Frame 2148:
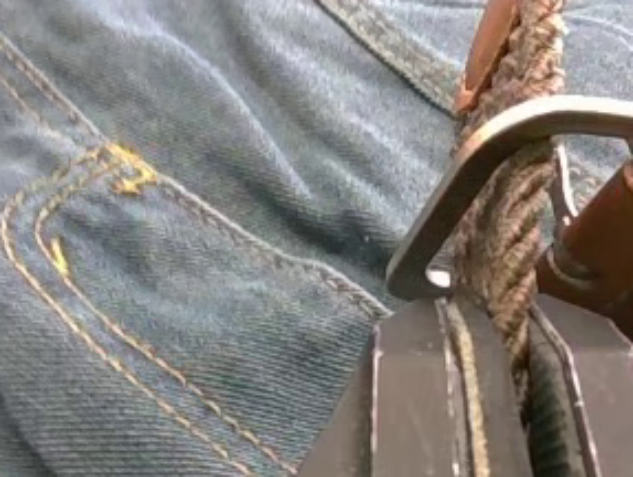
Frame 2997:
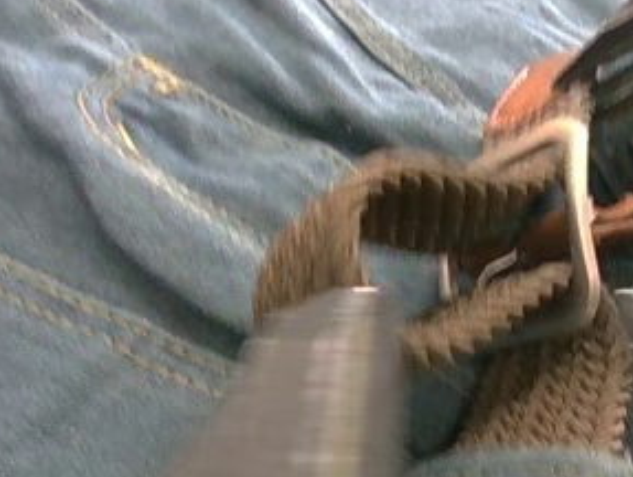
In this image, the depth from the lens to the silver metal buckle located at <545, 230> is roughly 17 centimeters.
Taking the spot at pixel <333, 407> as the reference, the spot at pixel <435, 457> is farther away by 9 centimeters.
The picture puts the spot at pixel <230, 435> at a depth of 7 centimeters.
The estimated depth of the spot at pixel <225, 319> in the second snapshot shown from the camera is 19 centimeters.
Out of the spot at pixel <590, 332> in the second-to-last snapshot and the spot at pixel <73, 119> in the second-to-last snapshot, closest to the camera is the spot at pixel <590, 332> in the second-to-last snapshot.
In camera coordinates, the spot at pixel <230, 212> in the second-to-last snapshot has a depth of 19 centimeters.
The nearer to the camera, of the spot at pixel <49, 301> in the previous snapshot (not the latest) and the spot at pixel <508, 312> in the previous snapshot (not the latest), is the spot at pixel <508, 312> in the previous snapshot (not the latest).
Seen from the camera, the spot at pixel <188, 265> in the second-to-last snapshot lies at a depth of 18 centimeters.
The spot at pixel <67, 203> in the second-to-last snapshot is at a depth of 19 centimeters.
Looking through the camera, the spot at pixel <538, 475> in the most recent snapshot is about 14 centimeters away.
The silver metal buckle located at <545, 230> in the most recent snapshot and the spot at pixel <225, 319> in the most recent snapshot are 7 centimeters apart.
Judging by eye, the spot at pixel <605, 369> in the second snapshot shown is 16 centimeters from the camera.
